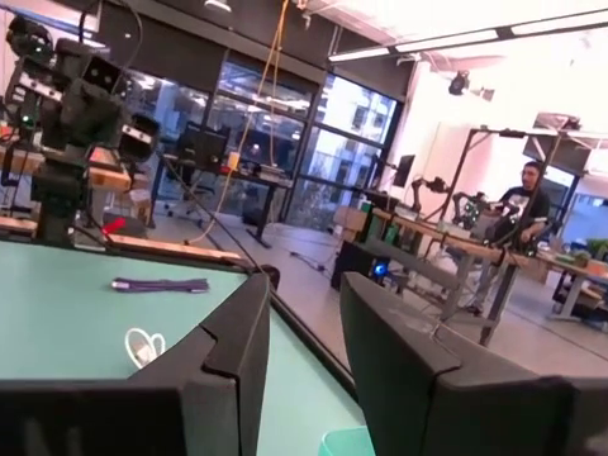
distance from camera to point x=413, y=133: 5.4 m
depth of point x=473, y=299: 3.8 m
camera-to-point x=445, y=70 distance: 5.2 m
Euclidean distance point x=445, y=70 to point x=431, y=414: 5.8 m
